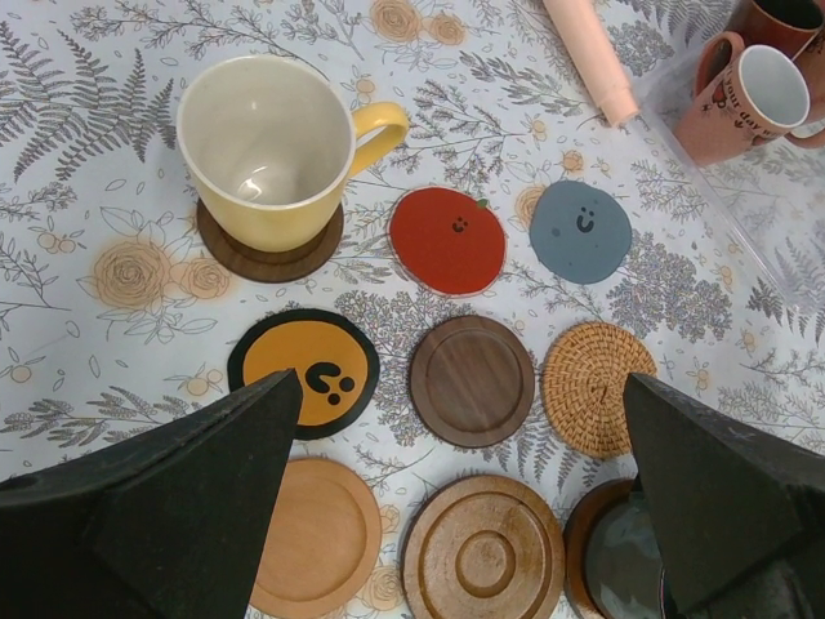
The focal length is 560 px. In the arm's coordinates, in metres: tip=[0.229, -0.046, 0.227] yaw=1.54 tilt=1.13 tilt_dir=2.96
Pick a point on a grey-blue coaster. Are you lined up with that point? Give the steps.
Grey-blue coaster: pixel (580, 228)
Where the gripper would land if lowered straight down: (355, 420)
Error right in the picture ≈ 0.166 m
Error up in the picture ≈ 0.151 m
Picture right, in the arm's axes = (cos(yaw), sin(yaw)) = (cos(1.54), sin(1.54)) = (0.031, 1.000)
Picture up, in the arm's axes = (-sin(yaw), cos(yaw)) = (-1.000, 0.031)
Move = error right × picture right + error up × picture up = 0.166 × (0.031, 1.000) + 0.151 × (-1.000, 0.031) = (-0.146, 0.171) m
Target = tip + move = (0.229, -0.046) + (-0.146, 0.171) = (0.083, 0.125) m
Length of the move = √((-0.146)² + 0.171²) = 0.225 m
Lined up (within 0.02 m)? 0.225 ≥ 0.02, so no
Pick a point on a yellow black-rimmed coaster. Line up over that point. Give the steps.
Yellow black-rimmed coaster: pixel (307, 341)
Where the gripper would land if lowered straight down: (355, 420)
Error right in the picture ≈ -0.033 m
Error up in the picture ≈ 0.049 m
Picture right, in the arm's axes = (cos(yaw), sin(yaw)) = (cos(1.54), sin(1.54)) = (0.031, 1.000)
Picture up, in the arm's axes = (-sin(yaw), cos(yaw)) = (-1.000, 0.031)
Move = error right × picture right + error up × picture up = -0.033 × (0.031, 1.000) + 0.049 × (-1.000, 0.031) = (-0.050, -0.031) m
Target = tip + move = (0.229, -0.046) + (-0.050, -0.031) = (0.179, -0.077) m
Length of the move = √((-0.050)² + (-0.031)²) = 0.059 m
Lined up before moving (within 0.02 m)? 0.059 ≥ 0.02, so no
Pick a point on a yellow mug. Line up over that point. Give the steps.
Yellow mug: pixel (270, 132)
Where the gripper would land if lowered straight down: (355, 420)
Error right in the picture ≈ -0.065 m
Error up in the picture ≈ 0.164 m
Picture right, in the arm's axes = (cos(yaw), sin(yaw)) = (cos(1.54), sin(1.54)) = (0.031, 1.000)
Picture up, in the arm's axes = (-sin(yaw), cos(yaw)) = (-1.000, 0.031)
Move = error right × picture right + error up × picture up = -0.065 × (0.031, 1.000) + 0.164 × (-1.000, 0.031) = (-0.166, -0.060) m
Target = tip + move = (0.229, -0.046) + (-0.166, -0.060) = (0.063, -0.106) m
Length of the move = √((-0.166)² + (-0.060)²) = 0.177 m
Lined up before moving (within 0.02 m)? 0.177 ≥ 0.02, so no
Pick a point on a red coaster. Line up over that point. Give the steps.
Red coaster: pixel (447, 239)
Where the gripper would land if lowered straight down: (355, 420)
Error right in the picture ≈ 0.058 m
Error up in the picture ≈ 0.128 m
Picture right, in the arm's axes = (cos(yaw), sin(yaw)) = (cos(1.54), sin(1.54)) = (0.031, 1.000)
Picture up, in the arm's axes = (-sin(yaw), cos(yaw)) = (-1.000, 0.031)
Move = error right × picture right + error up × picture up = 0.058 × (0.031, 1.000) + 0.128 × (-1.000, 0.031) = (-0.126, 0.062) m
Target = tip + move = (0.229, -0.046) + (-0.126, 0.062) = (0.103, 0.016) m
Length of the move = √((-0.126)² + 0.062²) = 0.140 m
Lined up before moving (within 0.02 m)? 0.140 ≥ 0.02, so no
